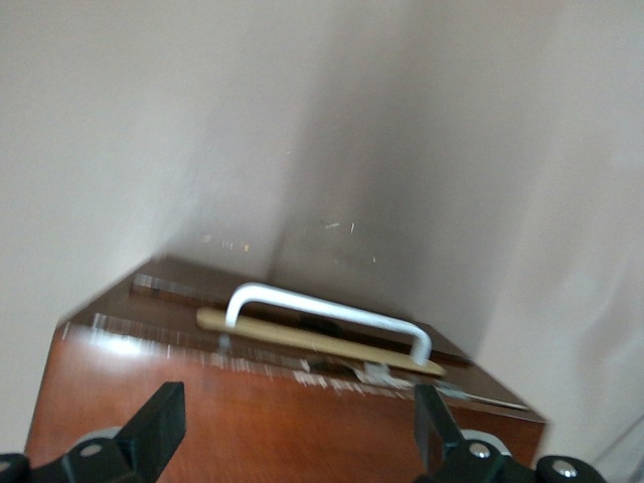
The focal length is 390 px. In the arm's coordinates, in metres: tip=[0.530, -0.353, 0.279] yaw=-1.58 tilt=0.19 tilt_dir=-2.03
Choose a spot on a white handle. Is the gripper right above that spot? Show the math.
White handle: at (249, 292)
Where the gripper would land: (281, 301)
Offset right in the image: about -0.022 m
Offset up in the image: about 0.009 m
Image right, in the arm's axes = (cos(yaw), sin(yaw)) = (cos(-1.58), sin(-1.58)) = (-0.009, -1.000)
Image up, in the arm's axes = (-sin(yaw), cos(yaw)) = (1.000, -0.009)
Move = offset right * image right + offset up * image up = -0.022 * (-0.009, -1.000) + 0.009 * (1.000, -0.009) = (0.009, 0.022) m
New position = tip + move = (0.530, -0.353) + (0.009, 0.022) = (0.539, -0.331) m
Distance to move = sqrt(0.009^2 + 0.022^2) = 0.024 m
Lined up (within 0.02 m)? 0.024 >= 0.02, so no
